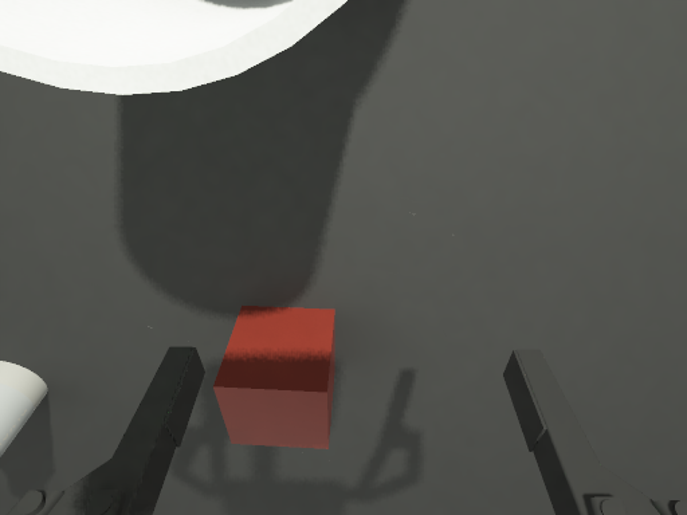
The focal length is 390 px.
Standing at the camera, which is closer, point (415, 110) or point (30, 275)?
point (415, 110)

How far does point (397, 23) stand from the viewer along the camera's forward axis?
0.14 meters

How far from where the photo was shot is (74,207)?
7.53 inches

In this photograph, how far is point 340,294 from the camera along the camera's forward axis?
218 millimetres

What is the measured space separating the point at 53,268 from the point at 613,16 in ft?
0.92

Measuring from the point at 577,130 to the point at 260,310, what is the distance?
175mm

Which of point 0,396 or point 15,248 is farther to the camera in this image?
point 0,396

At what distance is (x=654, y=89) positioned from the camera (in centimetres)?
14.6

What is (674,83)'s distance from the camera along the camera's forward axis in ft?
0.47

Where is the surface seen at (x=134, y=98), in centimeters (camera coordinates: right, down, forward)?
(-8.4, -6.4, 15.8)

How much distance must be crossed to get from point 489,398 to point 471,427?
3.8cm

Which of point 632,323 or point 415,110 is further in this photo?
point 632,323

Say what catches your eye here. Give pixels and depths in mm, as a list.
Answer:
- cube (279, 377): 189 mm

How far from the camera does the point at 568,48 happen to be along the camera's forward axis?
140mm

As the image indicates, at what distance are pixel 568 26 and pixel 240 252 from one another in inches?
6.54

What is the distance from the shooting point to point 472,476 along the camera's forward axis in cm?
34.4

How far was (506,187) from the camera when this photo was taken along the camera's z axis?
173 mm

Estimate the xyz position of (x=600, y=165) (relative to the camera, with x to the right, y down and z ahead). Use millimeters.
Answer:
(108, -39, 165)
